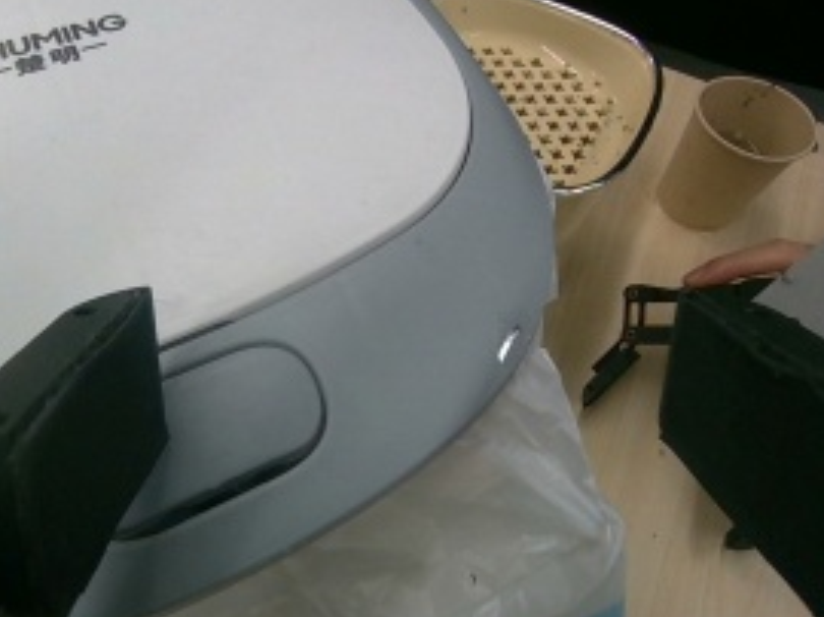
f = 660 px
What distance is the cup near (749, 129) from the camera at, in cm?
44.2
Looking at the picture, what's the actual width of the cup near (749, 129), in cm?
6.6
